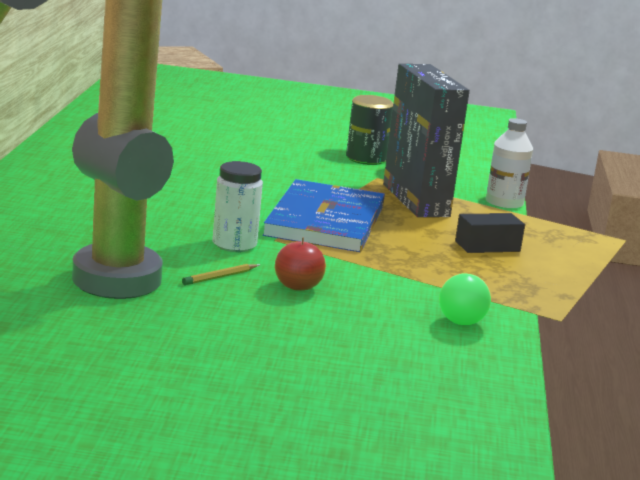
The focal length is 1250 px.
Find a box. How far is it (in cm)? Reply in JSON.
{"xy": [489, 232], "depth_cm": 185.5}
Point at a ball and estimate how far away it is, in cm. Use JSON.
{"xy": [465, 299], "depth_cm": 158.0}
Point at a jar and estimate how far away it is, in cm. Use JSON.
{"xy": [237, 206], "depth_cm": 173.8}
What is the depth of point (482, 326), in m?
1.62
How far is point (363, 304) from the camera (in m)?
1.65
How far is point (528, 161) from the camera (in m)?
2.05
